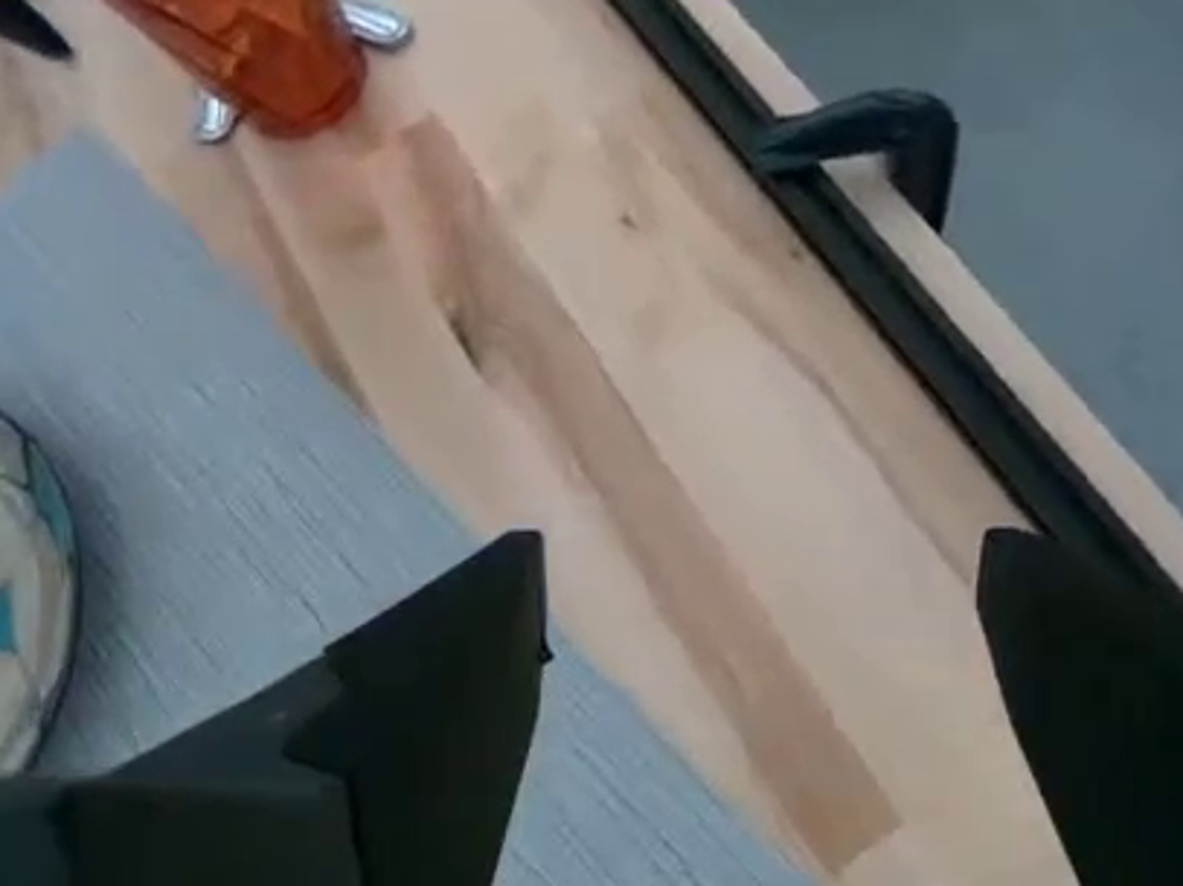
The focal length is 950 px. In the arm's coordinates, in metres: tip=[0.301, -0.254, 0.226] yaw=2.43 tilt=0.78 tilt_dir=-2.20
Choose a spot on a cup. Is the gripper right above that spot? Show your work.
Cup: at (228, 7)
Where the gripper would land: (778, 749)
Offset right in the image ≈ -0.205 m
Offset up in the image ≈ 0.270 m
Image right, in the arm's axes = (cos(yaw), sin(yaw)) = (cos(2.43), sin(2.43)) = (-0.757, 0.653)
Image up, in the arm's axes = (-sin(yaw), cos(yaw)) = (-0.653, -0.757)
Move = offset right × image right + offset up × image up = -0.205 × (-0.757, 0.653) + 0.270 × (-0.653, -0.757) = (-0.021, -0.338) m
Goal = tip + move = (0.301, -0.254) + (-0.021, -0.338) = (0.280, -0.592) m
Length of the move = √((-0.021)² + (-0.338)²) = 0.339 m
Lined up (within 0.02 m)? 0.339 ≥ 0.02, so no
